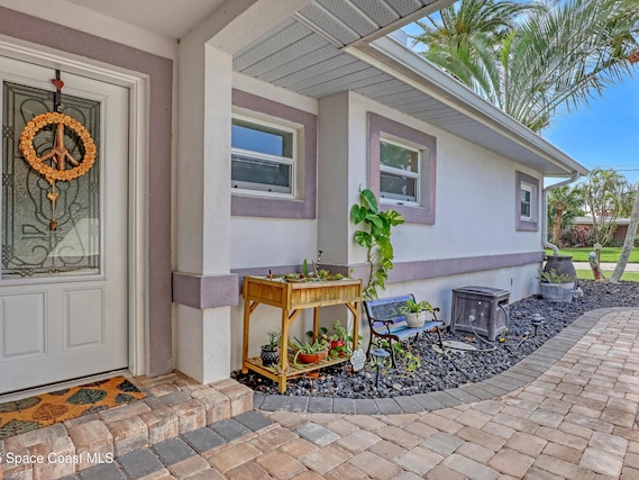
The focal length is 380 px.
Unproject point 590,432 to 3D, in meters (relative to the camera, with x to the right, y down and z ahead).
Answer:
(1.84, 1.30, 2.58)

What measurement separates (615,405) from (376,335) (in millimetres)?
1990

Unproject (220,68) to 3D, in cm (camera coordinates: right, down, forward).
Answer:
(-73, -127, 282)

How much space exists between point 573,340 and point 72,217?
18.6 ft

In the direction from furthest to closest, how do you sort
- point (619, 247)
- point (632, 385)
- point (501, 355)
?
point (619, 247)
point (501, 355)
point (632, 385)

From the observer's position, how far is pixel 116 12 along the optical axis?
102 inches

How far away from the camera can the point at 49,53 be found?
2.47 meters

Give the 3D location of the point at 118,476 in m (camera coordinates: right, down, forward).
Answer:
(-1.03, 1.21, 1.95)

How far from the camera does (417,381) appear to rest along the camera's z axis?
3418mm

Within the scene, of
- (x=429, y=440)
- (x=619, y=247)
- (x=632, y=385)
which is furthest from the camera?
(x=619, y=247)

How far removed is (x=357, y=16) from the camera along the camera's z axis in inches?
103

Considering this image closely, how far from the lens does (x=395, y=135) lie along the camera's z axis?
4619mm

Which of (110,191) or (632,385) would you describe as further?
(632,385)

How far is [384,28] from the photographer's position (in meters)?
2.76

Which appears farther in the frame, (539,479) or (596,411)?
(596,411)

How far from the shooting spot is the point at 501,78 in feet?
28.2

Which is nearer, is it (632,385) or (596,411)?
(596,411)

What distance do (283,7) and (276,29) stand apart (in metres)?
0.51

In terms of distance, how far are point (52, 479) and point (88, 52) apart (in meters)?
2.56

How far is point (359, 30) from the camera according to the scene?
2.78 meters

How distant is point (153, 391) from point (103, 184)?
5.07 ft

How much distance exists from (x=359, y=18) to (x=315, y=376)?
289cm

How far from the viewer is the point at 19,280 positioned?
2.52 metres
